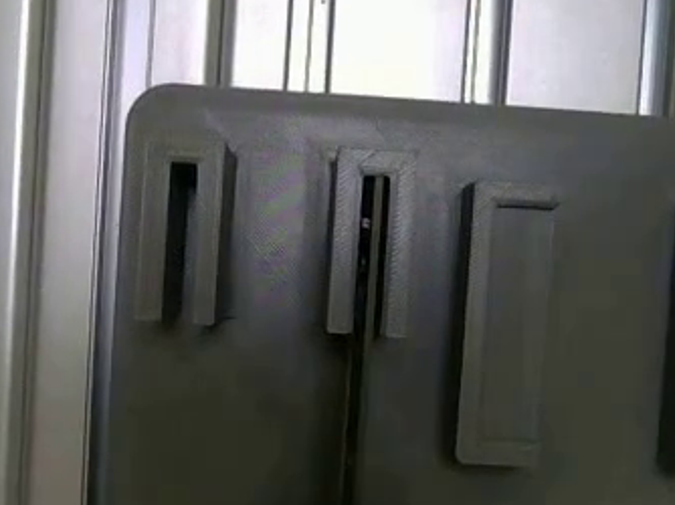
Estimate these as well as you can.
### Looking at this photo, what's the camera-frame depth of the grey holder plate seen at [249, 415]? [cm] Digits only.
16.8

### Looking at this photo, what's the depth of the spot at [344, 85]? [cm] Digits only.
17.9

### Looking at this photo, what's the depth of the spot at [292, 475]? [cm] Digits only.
16.8

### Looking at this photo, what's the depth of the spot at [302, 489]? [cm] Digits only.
16.8

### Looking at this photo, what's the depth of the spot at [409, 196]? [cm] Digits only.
15.1

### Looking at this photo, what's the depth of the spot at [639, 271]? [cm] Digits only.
17.4

